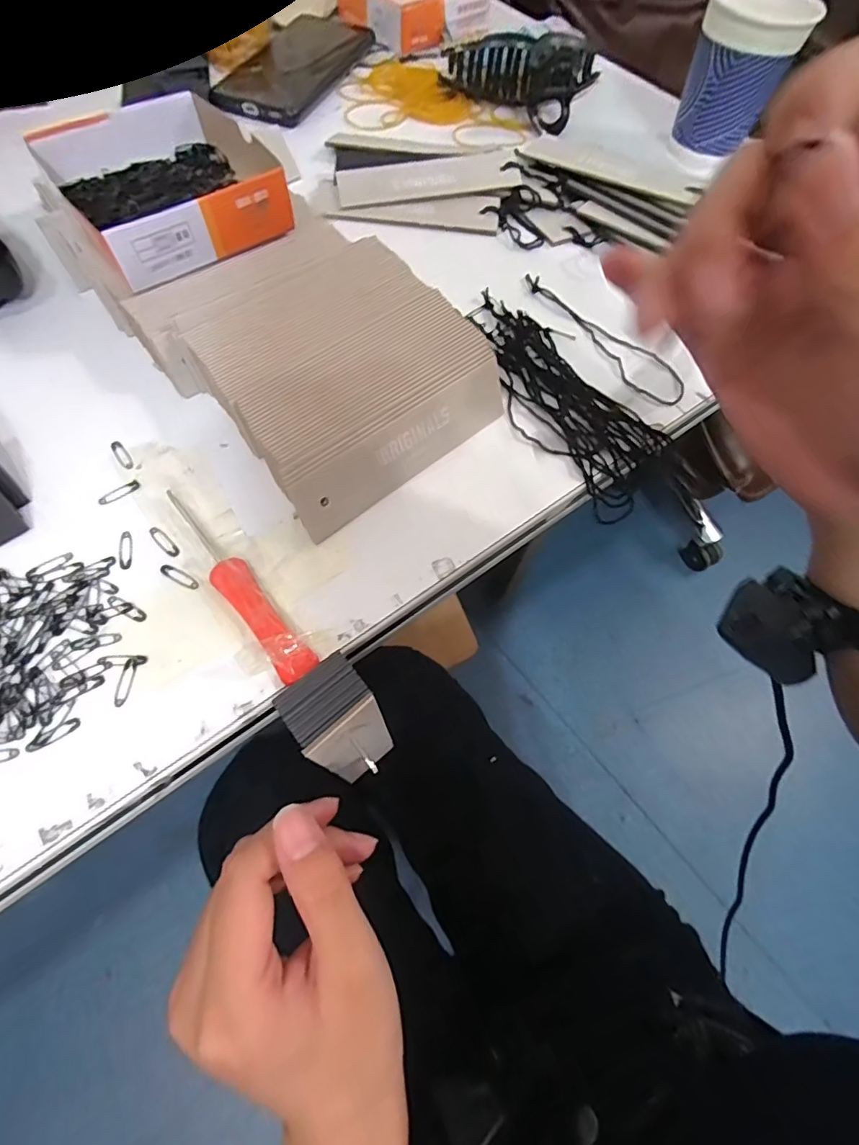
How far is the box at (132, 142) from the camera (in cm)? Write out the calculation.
Edges: (28, 136), (293, 226)
True span ~ 15.3 cm
Span in pixels = sqrt((293 - 28)**2 + (226 - 136)**2) = 280 px
Focal length ~ 510 px
Distance = focal length * true span / span in pixels = 510 * 15.3 / 280 = 27.9 cm
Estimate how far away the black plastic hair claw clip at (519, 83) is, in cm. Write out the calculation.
Edges: (440, 76), (598, 76)
True span ~ 12.4 cm
Span in pixels = 598 - 440 = 158 px
Distance = focal length * true span / span in pixels = 510 * 12.4 / 158 = 40.0 cm
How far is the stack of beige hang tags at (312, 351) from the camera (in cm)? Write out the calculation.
Edges: (246, 253), (415, 477)
True span ~ 14.6 cm
Span in pixels = sqrt((415 - 246)**2 + (477 - 253)**2) = 281 px
Distance = focal length * true span / span in pixels = 510 * 14.6 / 281 = 26.5 cm
